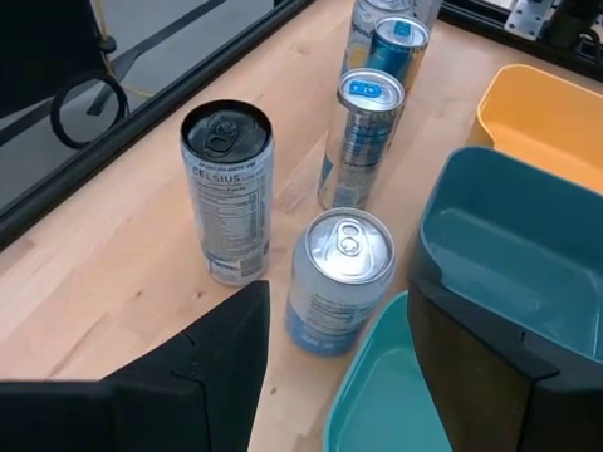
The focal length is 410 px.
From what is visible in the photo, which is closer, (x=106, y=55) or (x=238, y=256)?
(x=238, y=256)

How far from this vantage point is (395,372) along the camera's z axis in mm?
323

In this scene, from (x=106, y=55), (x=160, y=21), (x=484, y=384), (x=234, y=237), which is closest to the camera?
(x=484, y=384)

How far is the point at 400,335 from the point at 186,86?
14.38 inches

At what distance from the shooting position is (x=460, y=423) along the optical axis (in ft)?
0.257

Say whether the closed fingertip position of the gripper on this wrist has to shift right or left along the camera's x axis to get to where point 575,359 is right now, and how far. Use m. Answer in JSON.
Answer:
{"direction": "right", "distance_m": 0.032}

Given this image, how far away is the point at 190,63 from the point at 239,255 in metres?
1.911

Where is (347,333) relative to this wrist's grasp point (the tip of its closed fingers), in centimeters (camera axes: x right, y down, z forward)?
(2.1, 5.6, 17.7)

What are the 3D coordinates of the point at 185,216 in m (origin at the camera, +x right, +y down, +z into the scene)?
(-0.112, -0.009, 0.394)

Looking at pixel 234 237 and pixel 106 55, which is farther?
pixel 106 55

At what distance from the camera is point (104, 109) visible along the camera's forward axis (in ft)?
5.475

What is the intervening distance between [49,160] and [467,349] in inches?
69.03

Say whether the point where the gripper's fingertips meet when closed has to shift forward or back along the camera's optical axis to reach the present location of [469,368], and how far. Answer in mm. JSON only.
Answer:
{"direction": "back", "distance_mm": 35}

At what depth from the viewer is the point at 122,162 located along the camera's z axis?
0.423 m

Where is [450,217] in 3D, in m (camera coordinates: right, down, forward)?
(0.153, -0.008, 0.417)

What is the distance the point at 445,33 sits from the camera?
630mm

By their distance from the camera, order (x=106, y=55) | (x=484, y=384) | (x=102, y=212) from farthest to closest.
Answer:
(x=106, y=55), (x=102, y=212), (x=484, y=384)

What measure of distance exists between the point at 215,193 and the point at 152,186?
0.186m

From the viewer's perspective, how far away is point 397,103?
12.23 inches

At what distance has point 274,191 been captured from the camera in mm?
421

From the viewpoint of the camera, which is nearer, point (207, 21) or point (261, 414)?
point (261, 414)

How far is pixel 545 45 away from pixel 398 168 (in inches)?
14.34

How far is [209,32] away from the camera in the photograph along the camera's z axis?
2.151 metres

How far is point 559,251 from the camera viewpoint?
1.301 ft

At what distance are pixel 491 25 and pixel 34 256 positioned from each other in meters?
0.683

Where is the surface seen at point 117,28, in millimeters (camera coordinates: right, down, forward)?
(-935, -1005, 2071)

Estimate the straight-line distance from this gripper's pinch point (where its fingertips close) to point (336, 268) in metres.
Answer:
0.130
